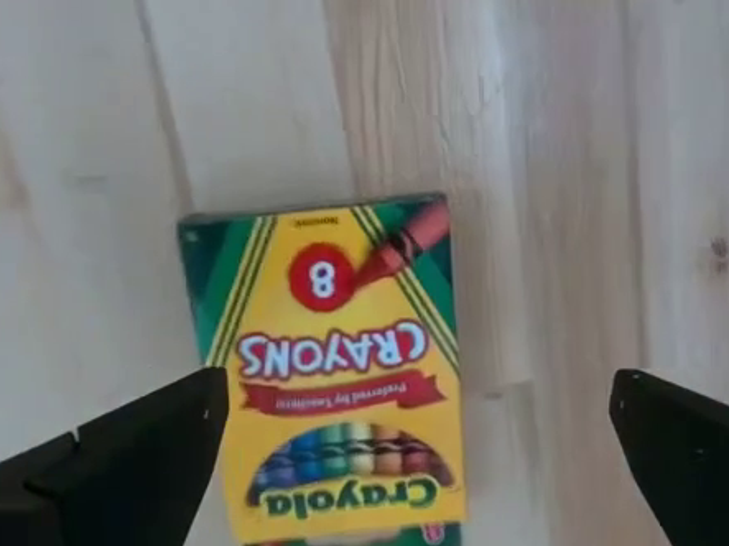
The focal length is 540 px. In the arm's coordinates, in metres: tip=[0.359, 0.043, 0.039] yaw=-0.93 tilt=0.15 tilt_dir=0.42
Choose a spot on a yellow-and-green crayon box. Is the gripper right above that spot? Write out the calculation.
Yellow-and-green crayon box: at (336, 387)
Where the gripper would land: (406, 339)
Offset right in the image ~ -0.020 m
Offset up in the image ~ -0.014 m
Image right, in the arm's axes = (cos(yaw), sin(yaw)) = (cos(-0.93), sin(-0.93)) = (0.598, -0.802)
Image up, in the arm's axes = (-sin(yaw), cos(yaw)) = (0.802, 0.598)
Move = offset right * image right + offset up * image up = -0.020 * (0.598, -0.802) + (-0.014) * (0.802, 0.598) = (-0.023, 0.008) m
Target = tip + move = (0.359, 0.043) + (-0.023, 0.008) = (0.336, 0.051) m
Distance to move = sqrt((-0.023)**2 + 0.008**2) = 0.024 m
Lined up (within 0.02 m)? 0.024 >= 0.02, so no
